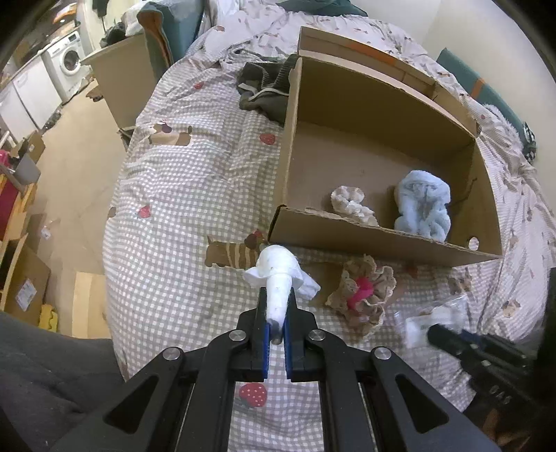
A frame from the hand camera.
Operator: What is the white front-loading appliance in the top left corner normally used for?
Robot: It is normally used for washing clothes.
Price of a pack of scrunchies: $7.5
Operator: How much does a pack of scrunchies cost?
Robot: $7.5 per pack
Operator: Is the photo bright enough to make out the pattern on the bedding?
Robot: Yes, the scene is well lit and the pattern on the bedding is clear.
Operator: Let me know whether the spot seen at x=181, y=209 is farther from the camera than 0.5 m.
Robot: No.
Operator: Please estimate how far the cream scrunchie seen at x=351, y=205 lies from the cardboard box seen at x=365, y=240. (Unit: m)
Robot: 0.065 m.
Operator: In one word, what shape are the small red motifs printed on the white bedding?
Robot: Heart
